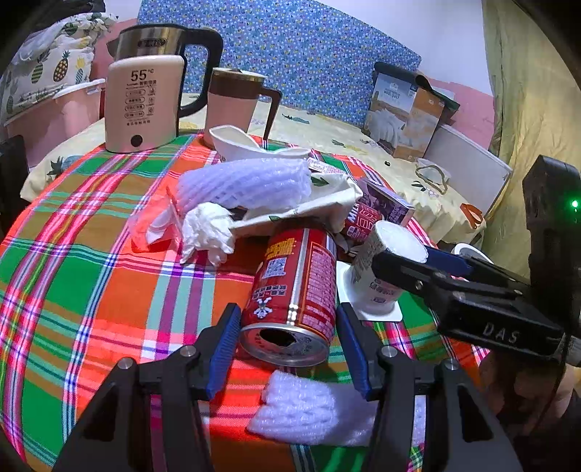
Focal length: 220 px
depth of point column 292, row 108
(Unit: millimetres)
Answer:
1237 mm.
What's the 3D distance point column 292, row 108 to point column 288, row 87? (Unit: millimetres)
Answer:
148 mm.
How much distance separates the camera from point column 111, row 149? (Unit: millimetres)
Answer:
254 mm.
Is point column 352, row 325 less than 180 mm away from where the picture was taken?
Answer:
Yes.
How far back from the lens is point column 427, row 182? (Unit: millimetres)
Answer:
941 mm.
